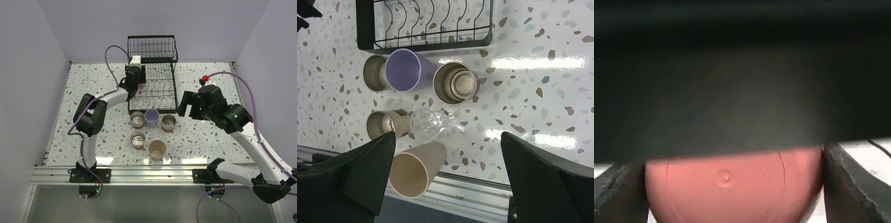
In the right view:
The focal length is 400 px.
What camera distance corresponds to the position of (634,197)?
11.7 cm

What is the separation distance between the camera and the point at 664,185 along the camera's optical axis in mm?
125

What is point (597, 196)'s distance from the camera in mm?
100

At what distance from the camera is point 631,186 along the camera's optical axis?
11.4 cm

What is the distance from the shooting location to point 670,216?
124mm

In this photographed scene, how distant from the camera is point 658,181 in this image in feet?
0.412

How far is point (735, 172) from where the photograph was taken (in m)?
0.127

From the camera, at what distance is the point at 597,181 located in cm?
11.2

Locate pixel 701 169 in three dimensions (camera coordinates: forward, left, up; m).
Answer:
(0.126, 0.013, -0.018)

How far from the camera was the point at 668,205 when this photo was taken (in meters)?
0.125
